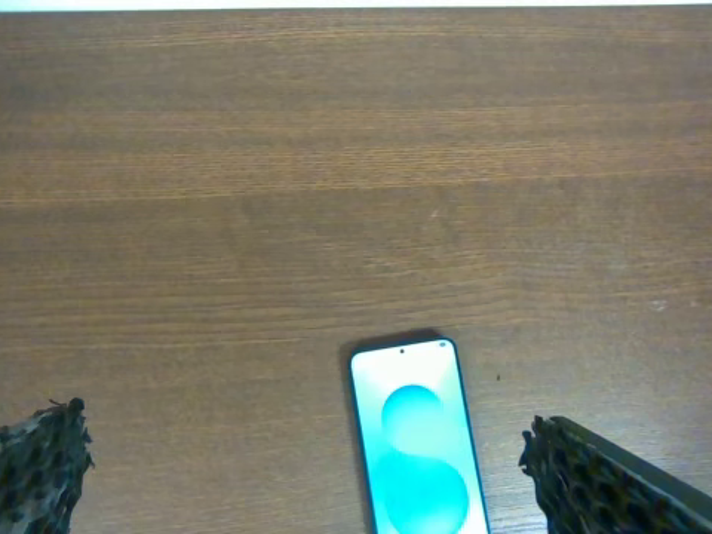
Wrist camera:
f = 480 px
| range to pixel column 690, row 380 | 37 cm |
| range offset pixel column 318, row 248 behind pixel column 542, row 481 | 24 cm |
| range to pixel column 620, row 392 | 36 cm |
